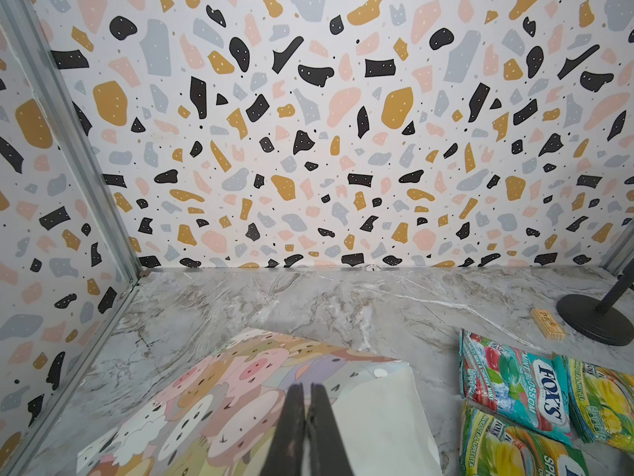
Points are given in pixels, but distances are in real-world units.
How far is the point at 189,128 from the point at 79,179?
22.4cm

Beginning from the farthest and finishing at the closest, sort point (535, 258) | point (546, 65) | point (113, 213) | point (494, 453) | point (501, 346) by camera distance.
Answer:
point (535, 258) → point (113, 213) → point (546, 65) → point (501, 346) → point (494, 453)

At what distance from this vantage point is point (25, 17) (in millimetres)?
383

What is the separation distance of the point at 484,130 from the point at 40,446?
0.850 m

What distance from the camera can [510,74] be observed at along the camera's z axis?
48.6cm

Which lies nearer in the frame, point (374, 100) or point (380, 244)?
point (374, 100)

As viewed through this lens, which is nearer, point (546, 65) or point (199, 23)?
point (199, 23)

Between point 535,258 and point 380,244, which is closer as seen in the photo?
point 380,244

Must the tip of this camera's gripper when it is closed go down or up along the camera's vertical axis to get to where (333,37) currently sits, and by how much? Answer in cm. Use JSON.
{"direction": "up", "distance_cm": 35.3}

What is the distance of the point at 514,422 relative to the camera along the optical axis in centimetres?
36.8

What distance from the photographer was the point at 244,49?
1.440 ft

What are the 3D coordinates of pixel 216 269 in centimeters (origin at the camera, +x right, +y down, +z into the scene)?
(-24.3, 7.3, 63.3)

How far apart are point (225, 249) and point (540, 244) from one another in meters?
0.777

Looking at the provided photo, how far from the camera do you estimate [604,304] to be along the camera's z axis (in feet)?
1.680

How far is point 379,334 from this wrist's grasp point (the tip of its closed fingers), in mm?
432

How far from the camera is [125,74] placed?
1.448ft

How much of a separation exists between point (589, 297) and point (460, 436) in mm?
449

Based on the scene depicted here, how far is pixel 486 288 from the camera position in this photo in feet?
1.986

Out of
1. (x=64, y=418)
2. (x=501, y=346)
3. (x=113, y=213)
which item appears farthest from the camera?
(x=113, y=213)

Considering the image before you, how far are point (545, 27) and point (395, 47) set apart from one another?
241mm

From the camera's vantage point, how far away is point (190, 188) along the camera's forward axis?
1.794ft

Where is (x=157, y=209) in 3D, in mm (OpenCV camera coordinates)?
(-344, -55, 565)

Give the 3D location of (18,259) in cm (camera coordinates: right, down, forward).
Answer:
(-44.7, 3.0, 38.5)

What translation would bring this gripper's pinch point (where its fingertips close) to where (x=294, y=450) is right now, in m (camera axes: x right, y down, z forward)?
(-0.003, -0.008, -0.030)

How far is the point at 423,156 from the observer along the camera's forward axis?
0.550m

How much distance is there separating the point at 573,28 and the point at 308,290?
619 millimetres

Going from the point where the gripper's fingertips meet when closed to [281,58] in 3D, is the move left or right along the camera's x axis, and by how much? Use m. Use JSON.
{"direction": "left", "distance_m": 0.057}
